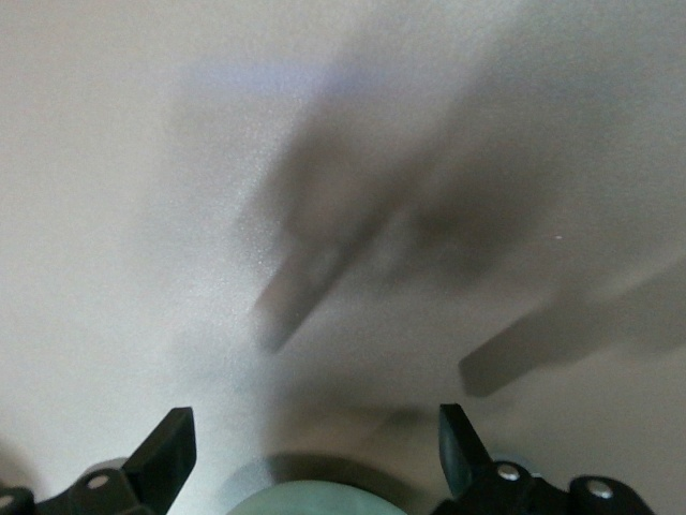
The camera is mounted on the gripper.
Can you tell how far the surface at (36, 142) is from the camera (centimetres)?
14.6 centimetres.

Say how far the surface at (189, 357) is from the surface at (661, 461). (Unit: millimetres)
195 millimetres.

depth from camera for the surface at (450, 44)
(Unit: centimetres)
10.3 centimetres.

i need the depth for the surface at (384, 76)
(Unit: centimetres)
11.0 centimetres.

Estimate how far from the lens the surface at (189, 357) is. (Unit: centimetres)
18.6 centimetres.

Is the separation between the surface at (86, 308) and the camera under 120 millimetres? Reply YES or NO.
NO.

